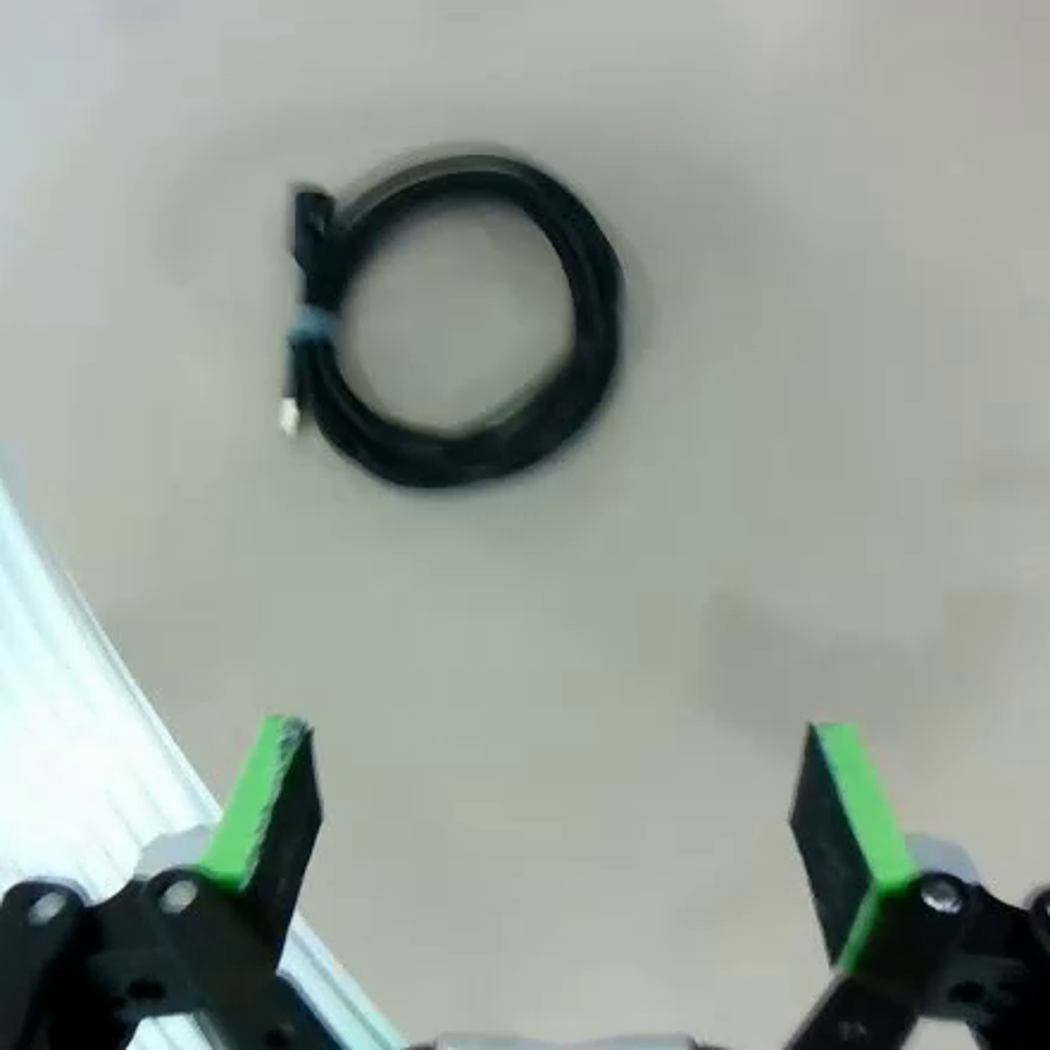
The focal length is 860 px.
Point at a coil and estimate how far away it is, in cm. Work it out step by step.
Pixel: (455, 313)
Edge pixels: (297, 314), (616, 329)
Size in pixels = sqrt((616 - 297)^2 + (329 - 314)^2) = 319 px
Physical size ≈ 12.6 cm
Distance from the camera = focal length * physical size / size in pixels = 860 * 12.6 / 319 = 34.0 cm
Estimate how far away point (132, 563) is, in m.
0.350
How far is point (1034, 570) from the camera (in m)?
0.304
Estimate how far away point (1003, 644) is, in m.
0.304
